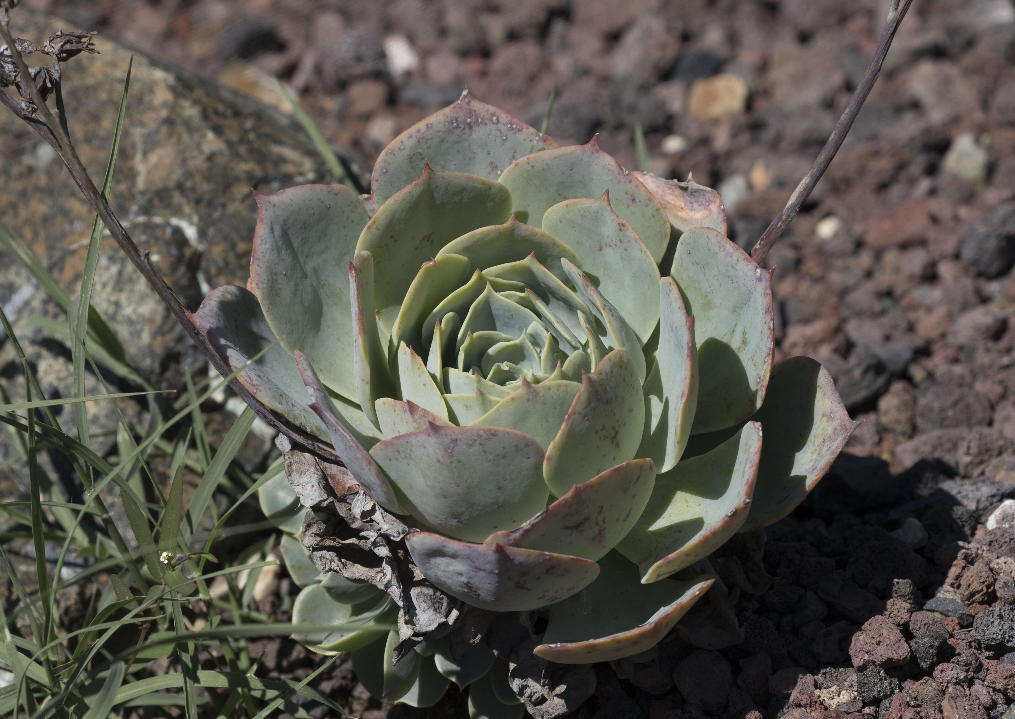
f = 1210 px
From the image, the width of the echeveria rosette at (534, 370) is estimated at fourteen centimetres.
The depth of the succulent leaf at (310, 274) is twenty-nine centimetres.
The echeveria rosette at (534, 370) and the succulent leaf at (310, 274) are six centimetres apart.
